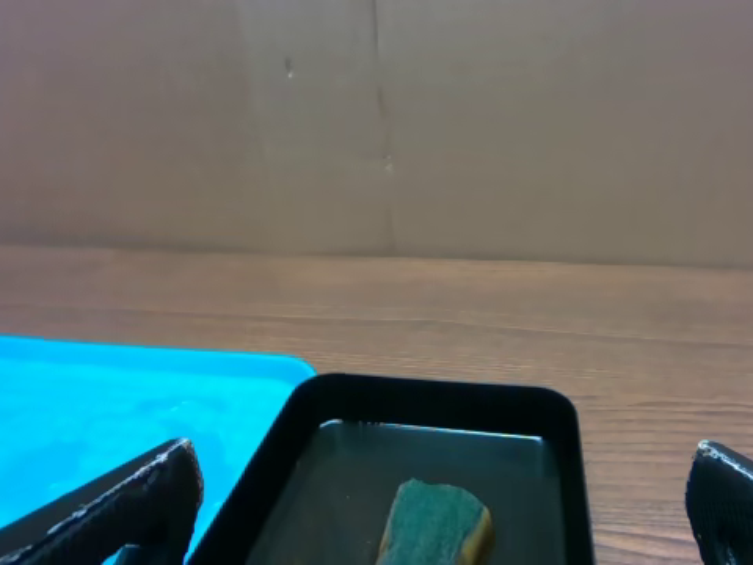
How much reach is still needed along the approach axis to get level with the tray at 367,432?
21.4 cm
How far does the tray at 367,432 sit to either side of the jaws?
left 5.4 cm
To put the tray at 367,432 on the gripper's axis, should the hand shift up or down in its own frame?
down
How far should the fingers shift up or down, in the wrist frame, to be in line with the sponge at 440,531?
down 15.3 cm
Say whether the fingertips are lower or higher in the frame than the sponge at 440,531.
higher
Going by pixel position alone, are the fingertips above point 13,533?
yes
